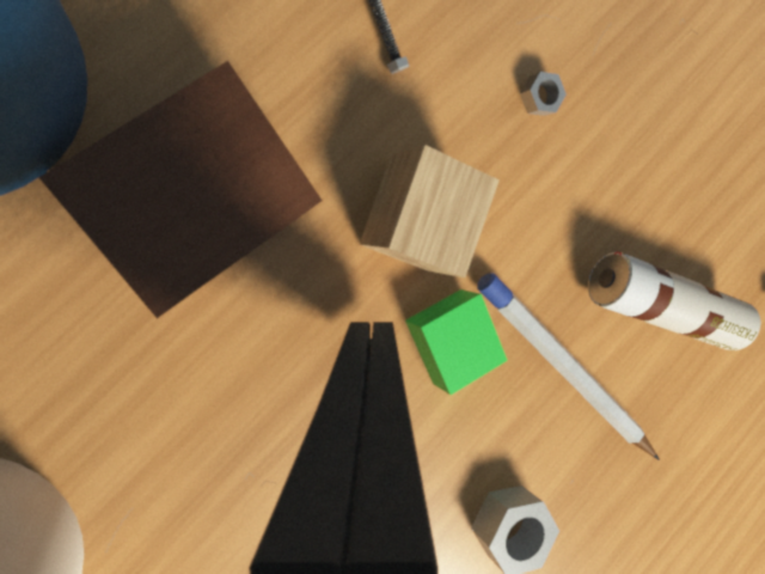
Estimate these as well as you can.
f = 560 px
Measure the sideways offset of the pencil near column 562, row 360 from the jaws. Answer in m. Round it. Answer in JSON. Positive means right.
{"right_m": 0.07}
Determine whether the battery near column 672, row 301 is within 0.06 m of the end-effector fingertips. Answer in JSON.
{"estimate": false}
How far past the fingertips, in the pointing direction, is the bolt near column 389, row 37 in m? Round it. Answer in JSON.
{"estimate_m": 0.04}
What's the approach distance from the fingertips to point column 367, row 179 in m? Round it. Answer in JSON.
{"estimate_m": 0.03}
